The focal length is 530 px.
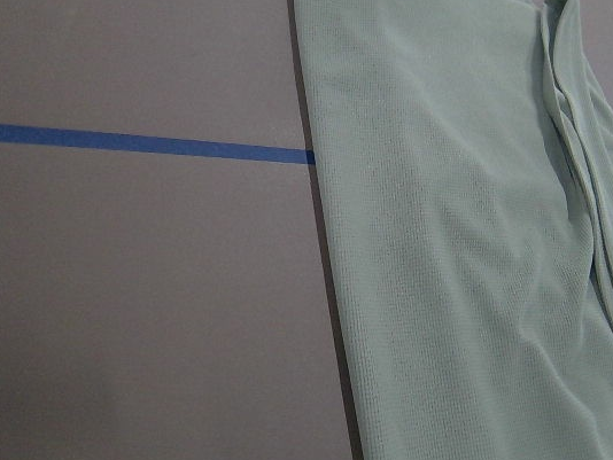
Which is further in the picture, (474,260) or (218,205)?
(474,260)

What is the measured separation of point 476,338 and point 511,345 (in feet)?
0.088

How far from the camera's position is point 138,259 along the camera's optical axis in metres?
0.274

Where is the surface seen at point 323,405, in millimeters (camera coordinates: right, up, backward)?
(9, -95, -285)

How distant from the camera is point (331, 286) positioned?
313 mm

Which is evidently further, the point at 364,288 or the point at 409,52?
the point at 409,52

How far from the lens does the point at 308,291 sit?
1.002 feet

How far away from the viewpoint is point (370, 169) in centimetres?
35.1

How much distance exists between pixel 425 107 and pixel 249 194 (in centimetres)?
16.1

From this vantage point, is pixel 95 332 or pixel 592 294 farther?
pixel 592 294

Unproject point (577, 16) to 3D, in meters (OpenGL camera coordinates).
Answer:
(0.262, 0.206, -0.515)

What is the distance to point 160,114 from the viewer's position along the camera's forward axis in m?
0.309

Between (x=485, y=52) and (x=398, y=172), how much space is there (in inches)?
6.69

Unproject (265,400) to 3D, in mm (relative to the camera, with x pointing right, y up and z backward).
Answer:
(-21, -88, -274)

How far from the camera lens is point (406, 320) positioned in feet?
1.055

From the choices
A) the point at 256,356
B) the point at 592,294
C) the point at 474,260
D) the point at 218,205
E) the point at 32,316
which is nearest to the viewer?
the point at 32,316

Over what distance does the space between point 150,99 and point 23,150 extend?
74 millimetres

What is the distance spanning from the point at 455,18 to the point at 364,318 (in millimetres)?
284

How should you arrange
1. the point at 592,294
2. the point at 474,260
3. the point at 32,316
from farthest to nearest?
the point at 592,294 > the point at 474,260 > the point at 32,316

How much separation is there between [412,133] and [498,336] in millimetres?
150

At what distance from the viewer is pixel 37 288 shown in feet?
0.824

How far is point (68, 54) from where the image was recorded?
0.983 feet

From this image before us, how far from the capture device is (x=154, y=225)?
0.932 feet
